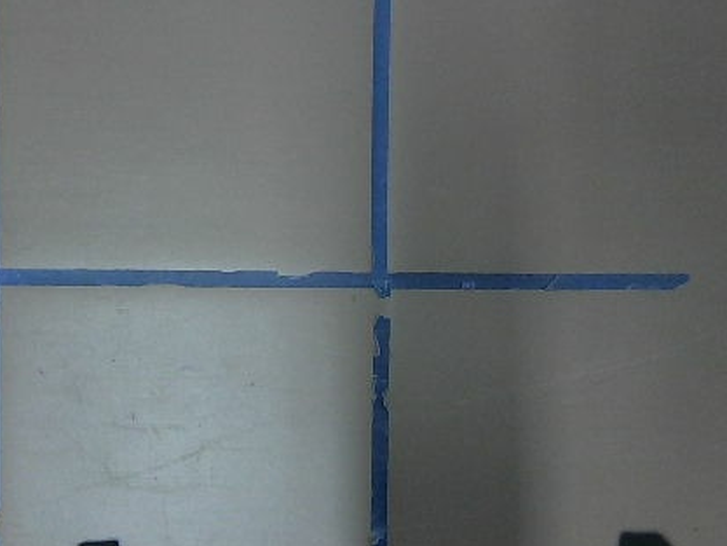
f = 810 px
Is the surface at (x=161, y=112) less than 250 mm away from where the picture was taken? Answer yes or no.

no

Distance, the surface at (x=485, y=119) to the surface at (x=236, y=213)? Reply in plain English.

Around 162 mm, point to point.

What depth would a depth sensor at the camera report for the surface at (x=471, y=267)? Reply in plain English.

Somewhere near 500 mm.

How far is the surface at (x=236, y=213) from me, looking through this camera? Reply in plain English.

The depth is 490 mm.

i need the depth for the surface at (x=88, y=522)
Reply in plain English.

493 mm.

